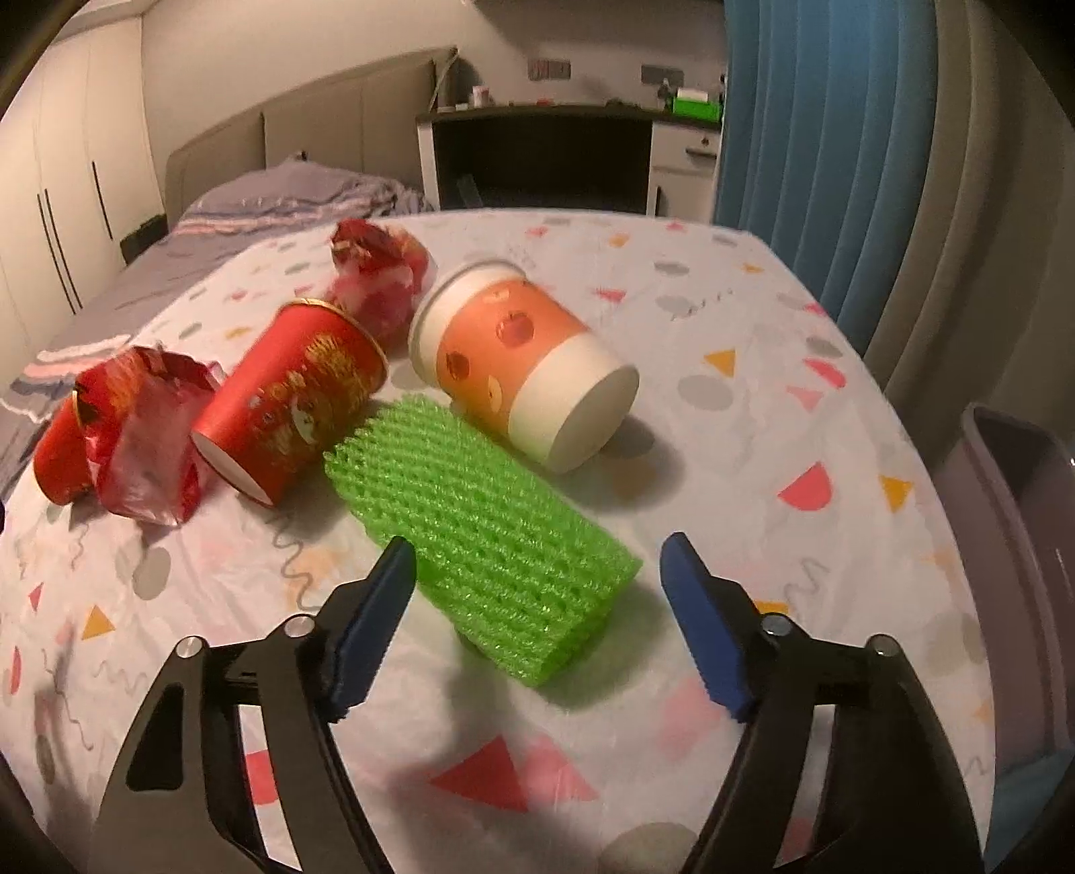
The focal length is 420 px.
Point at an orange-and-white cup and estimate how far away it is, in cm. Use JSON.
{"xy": [518, 364], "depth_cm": 14.8}
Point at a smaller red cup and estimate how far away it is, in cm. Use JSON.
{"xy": [289, 397], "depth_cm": 14.7}
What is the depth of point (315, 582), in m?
0.14
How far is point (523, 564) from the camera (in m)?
0.11
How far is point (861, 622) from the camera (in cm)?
11.6
